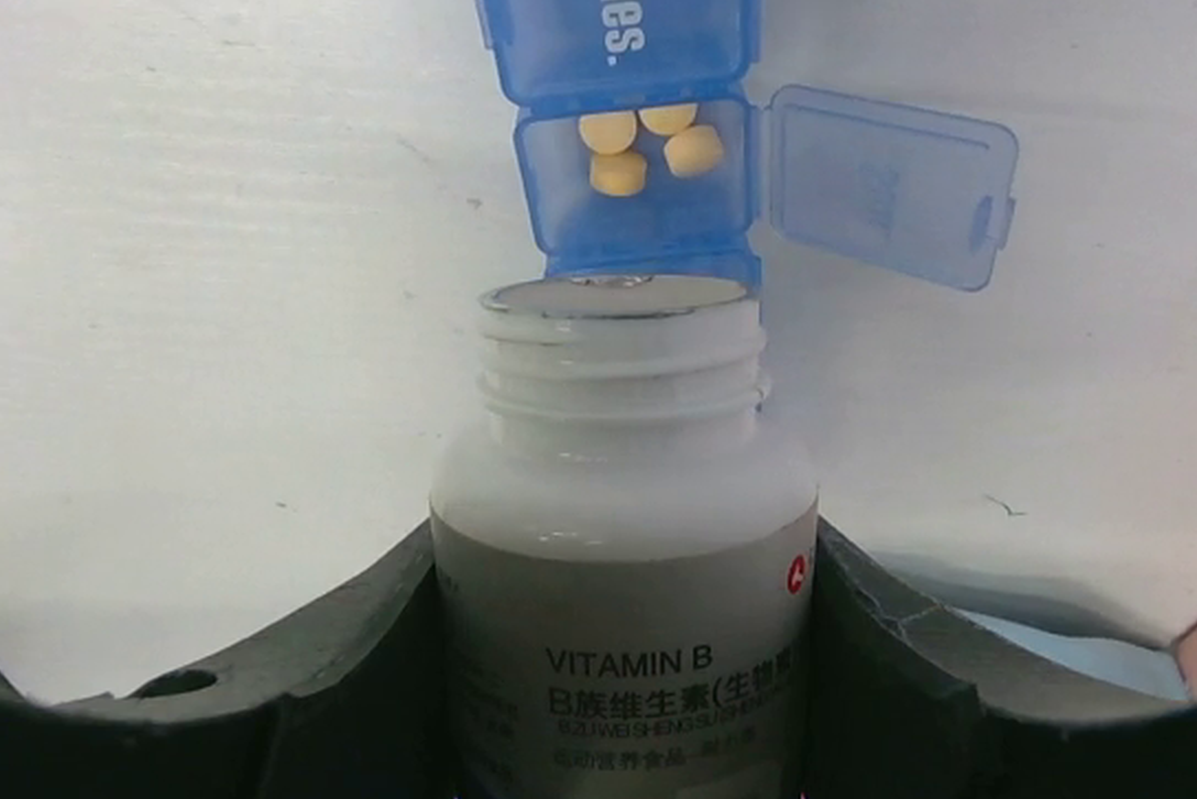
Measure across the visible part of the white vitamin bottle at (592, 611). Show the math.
True size ~ 4.4 cm
Endpoints: (447, 611), (806, 611)
Apparent size = 806 - 447 = 359 px
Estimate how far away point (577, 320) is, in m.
0.089
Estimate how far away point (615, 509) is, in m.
0.091
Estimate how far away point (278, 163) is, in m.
0.159
